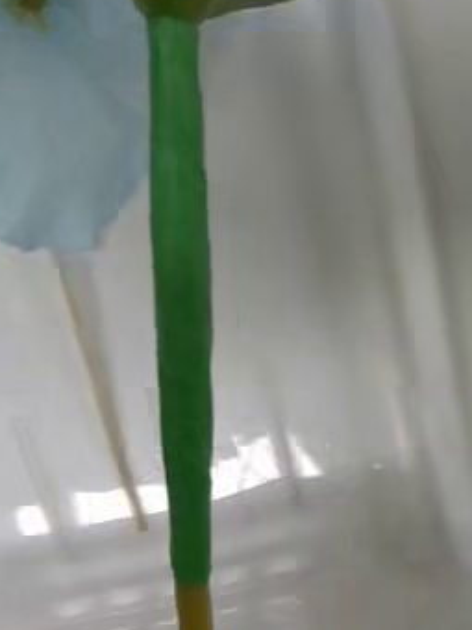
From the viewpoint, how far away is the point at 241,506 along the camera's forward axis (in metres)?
0.329

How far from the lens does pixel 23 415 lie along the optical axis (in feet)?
1.013

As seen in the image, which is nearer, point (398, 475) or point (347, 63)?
point (347, 63)

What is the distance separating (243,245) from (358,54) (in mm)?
86

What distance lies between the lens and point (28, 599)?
334 millimetres

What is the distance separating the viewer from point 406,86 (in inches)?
11.28

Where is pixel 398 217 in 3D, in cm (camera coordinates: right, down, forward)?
(6.6, -4.0, 30.1)

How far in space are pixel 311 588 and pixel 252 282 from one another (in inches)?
5.47

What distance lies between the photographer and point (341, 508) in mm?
334

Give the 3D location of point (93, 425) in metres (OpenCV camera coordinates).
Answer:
(-0.062, 0.048, 0.312)

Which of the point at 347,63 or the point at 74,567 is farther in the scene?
the point at 74,567

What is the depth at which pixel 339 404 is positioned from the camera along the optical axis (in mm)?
321

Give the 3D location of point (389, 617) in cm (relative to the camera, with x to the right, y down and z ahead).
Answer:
(6.3, 12.6, 30.0)

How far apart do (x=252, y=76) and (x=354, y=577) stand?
0.218 metres

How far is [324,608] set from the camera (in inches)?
12.27

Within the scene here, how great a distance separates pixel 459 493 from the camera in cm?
33.7

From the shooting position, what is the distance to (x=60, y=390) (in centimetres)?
30.6

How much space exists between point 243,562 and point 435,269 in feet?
0.512

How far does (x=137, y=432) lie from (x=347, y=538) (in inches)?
4.31
